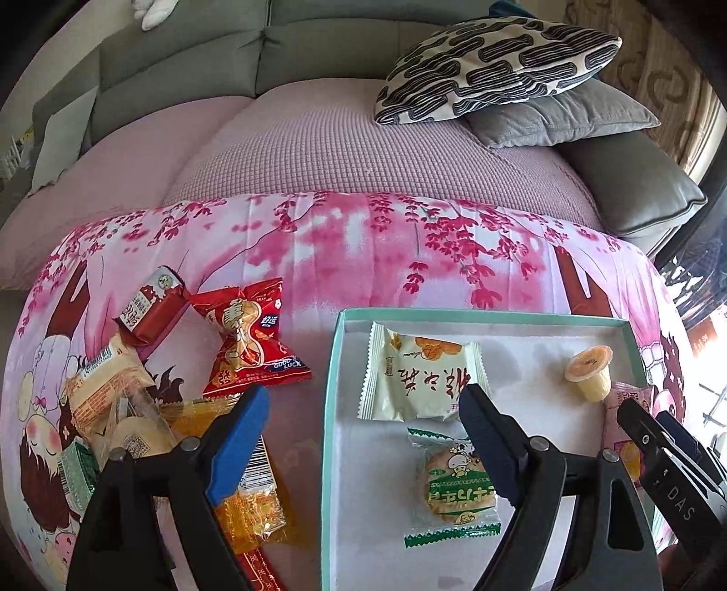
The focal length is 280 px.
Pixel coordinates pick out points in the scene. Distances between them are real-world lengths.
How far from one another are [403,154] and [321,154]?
0.107 metres

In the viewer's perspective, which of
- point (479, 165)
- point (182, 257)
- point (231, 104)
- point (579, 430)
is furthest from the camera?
point (231, 104)

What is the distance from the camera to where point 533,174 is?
329 millimetres

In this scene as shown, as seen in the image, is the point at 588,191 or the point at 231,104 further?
the point at 231,104

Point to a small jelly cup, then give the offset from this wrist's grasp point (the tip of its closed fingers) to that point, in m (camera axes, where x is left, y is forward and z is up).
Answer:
[590, 371], offset (-0.178, 0.031, -0.011)

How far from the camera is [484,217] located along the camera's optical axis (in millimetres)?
270

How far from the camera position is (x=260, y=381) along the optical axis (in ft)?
0.538

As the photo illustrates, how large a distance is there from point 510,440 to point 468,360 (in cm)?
10.5

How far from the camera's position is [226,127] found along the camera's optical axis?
0.406 meters

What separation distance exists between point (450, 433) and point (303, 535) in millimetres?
119

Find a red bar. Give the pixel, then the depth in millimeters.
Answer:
(152, 309), 185 millimeters

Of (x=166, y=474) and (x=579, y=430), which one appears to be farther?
(x=579, y=430)

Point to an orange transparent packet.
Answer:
(250, 505)

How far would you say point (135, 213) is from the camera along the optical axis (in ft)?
0.917

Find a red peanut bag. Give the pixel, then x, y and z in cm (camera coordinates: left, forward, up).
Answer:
(252, 339), at (6.8, 16.5, -1.6)

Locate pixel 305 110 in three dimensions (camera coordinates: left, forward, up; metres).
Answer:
(0.103, 0.397, 0.363)

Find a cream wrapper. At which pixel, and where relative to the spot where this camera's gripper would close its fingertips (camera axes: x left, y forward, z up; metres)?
(420, 378), offset (-0.037, 0.040, -0.006)

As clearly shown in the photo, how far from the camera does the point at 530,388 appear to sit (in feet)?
0.607

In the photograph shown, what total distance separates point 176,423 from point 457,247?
0.263 m

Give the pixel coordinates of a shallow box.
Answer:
[339, 364]

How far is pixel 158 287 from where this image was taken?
0.194 metres

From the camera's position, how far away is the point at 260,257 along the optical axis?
0.237 m

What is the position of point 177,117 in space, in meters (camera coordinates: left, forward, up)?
(0.489, 0.477, 0.517)
